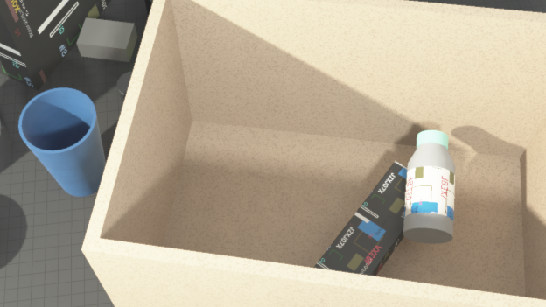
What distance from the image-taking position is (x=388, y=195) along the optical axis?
0.725 metres

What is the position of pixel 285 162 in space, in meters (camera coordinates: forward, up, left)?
(0.788, -0.009, -0.014)

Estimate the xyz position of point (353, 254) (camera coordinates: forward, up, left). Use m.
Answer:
(0.694, -0.096, -0.076)

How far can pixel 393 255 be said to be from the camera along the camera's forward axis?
73.5cm

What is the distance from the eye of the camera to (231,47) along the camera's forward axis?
0.689m

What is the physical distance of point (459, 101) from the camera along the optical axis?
71.6 centimetres

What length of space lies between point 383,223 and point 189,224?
199 millimetres

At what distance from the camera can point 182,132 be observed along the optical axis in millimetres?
766

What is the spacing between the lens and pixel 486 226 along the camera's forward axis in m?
0.751

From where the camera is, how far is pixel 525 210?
2.454ft

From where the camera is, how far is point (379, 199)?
28.45 inches

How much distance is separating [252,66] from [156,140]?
0.129 metres

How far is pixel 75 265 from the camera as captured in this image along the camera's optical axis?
730mm

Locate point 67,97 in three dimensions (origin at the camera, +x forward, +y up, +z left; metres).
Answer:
(0.710, 0.056, 0.205)

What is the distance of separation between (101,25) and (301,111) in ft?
0.896
